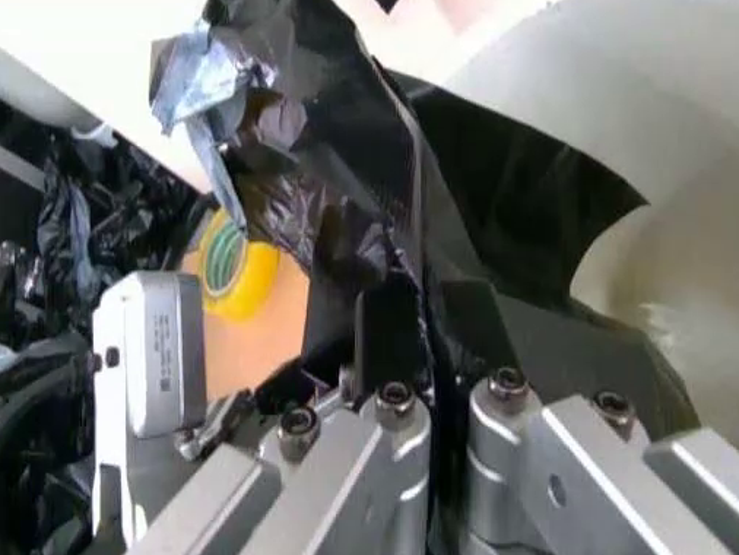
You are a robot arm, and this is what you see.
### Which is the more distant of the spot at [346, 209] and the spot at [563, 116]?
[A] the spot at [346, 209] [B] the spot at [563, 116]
B

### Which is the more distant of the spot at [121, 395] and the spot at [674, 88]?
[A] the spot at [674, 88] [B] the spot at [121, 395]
A

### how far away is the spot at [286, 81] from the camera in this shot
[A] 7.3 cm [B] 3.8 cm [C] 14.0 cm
C

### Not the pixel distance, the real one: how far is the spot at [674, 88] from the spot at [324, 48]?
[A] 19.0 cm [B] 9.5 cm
A

